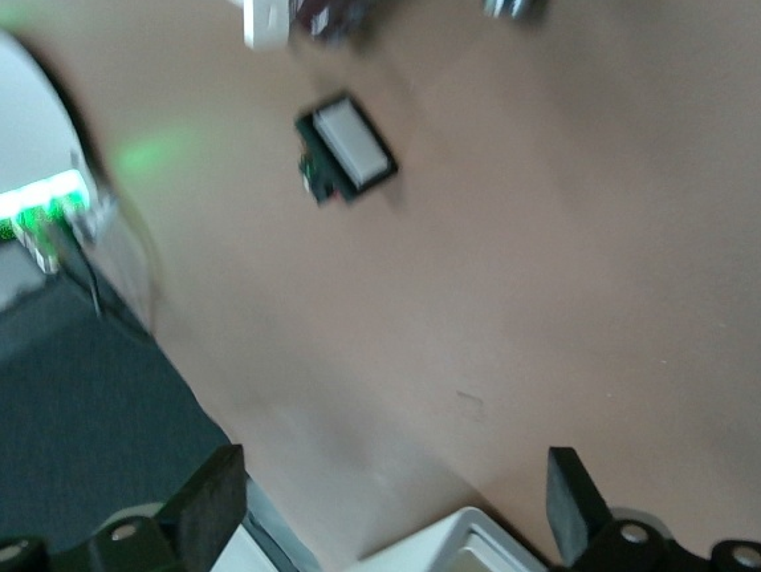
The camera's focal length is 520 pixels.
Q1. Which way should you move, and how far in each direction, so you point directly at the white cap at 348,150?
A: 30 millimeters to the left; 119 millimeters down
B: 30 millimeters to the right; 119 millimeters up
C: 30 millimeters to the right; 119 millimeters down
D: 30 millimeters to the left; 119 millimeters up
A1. D

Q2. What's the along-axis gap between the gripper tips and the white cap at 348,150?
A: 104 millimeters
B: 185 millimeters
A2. A

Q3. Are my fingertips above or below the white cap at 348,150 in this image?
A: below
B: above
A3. A

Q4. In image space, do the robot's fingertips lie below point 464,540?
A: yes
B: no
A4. B

